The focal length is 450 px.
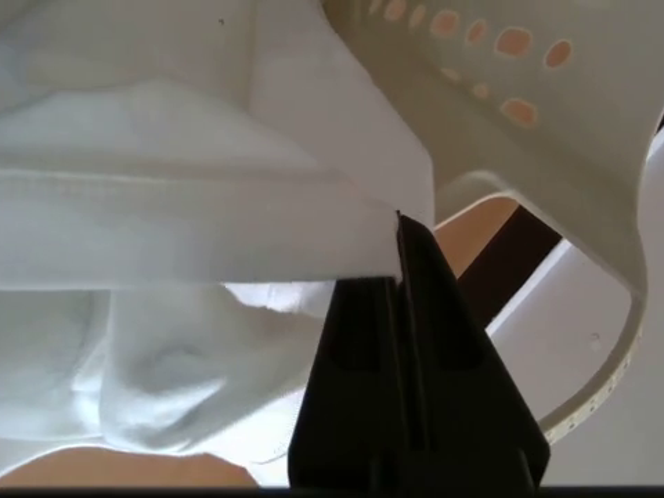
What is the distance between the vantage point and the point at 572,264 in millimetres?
592

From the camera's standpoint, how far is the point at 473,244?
66.7 cm

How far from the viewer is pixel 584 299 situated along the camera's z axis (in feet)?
1.857

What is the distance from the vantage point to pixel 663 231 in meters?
0.517

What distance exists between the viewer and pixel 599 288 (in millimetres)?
552

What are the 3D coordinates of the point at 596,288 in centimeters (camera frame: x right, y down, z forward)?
(34.2, 5.1, 55.6)

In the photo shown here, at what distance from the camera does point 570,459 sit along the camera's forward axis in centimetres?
51.1

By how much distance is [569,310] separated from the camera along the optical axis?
576 millimetres

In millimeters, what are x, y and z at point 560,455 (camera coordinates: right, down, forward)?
(275, 249, 517)

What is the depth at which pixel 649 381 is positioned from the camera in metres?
0.477

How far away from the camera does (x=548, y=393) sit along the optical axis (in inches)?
21.91
